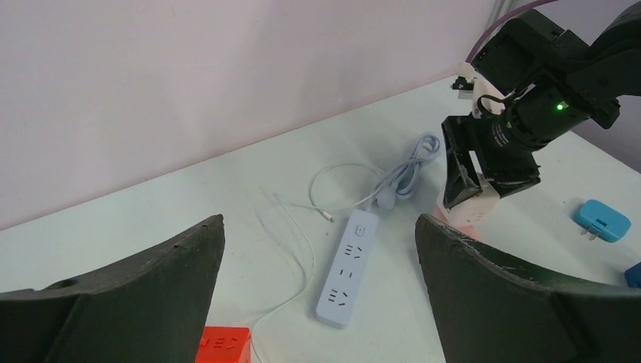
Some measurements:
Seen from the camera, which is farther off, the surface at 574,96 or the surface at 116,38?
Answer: the surface at 116,38
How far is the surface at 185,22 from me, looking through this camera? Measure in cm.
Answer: 43.7 centimetres
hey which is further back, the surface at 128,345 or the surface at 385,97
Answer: the surface at 385,97
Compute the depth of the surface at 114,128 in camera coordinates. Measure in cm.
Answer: 48.6 centimetres
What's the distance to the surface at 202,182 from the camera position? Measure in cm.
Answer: 57.2 centimetres
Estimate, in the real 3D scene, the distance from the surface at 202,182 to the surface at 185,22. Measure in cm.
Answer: 25.7 centimetres
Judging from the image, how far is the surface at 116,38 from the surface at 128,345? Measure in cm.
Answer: 45.4 centimetres
